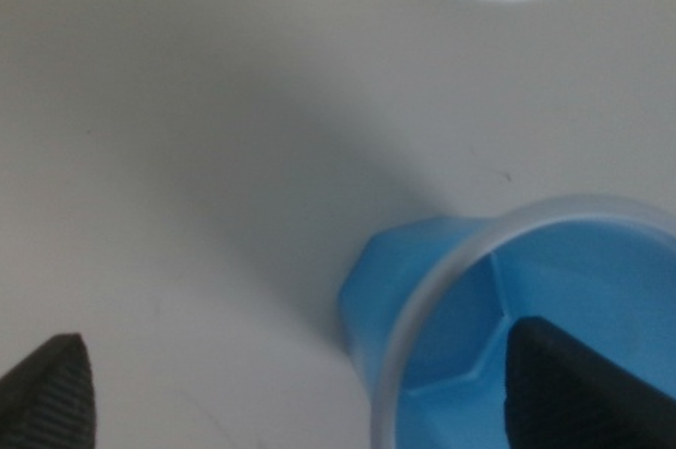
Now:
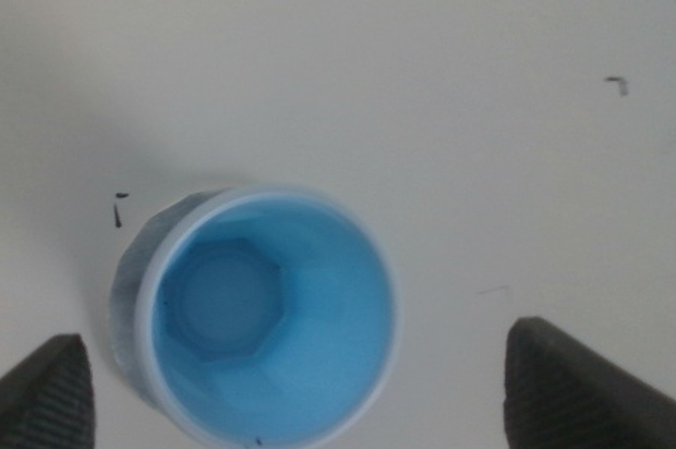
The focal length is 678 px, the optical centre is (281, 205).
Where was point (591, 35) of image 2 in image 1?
out of view
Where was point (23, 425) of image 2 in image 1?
on the gripper
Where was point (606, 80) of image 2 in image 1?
out of view
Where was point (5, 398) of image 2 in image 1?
on the gripper
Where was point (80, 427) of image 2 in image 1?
on the gripper
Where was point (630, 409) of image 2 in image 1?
on the gripper
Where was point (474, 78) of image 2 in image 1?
out of view
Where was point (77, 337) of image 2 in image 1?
on the gripper
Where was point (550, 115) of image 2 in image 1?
out of view
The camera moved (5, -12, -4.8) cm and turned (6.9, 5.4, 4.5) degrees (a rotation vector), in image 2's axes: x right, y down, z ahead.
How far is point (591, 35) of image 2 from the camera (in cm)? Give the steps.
In image 1: out of view, so can't triangulate
Estimated depth ≈ 29.5 cm
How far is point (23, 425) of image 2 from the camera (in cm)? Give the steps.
In image 1: it moves with the camera, so can't triangulate
Estimated depth ≈ 9.2 cm
